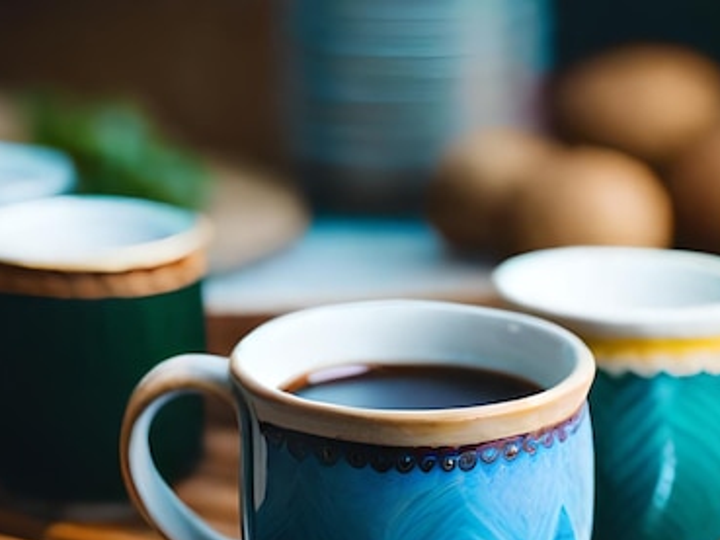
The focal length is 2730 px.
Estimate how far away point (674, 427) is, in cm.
77.7
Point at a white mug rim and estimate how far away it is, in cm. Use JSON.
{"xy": [414, 424], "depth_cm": 67.6}
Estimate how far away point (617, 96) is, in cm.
100.1
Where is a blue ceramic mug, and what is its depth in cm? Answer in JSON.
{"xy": [397, 507], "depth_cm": 68.3}
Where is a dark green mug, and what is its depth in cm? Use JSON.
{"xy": [77, 336], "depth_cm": 81.8}
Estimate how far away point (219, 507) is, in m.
0.856
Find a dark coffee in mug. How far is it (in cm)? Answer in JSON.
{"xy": [410, 386], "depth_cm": 74.8}
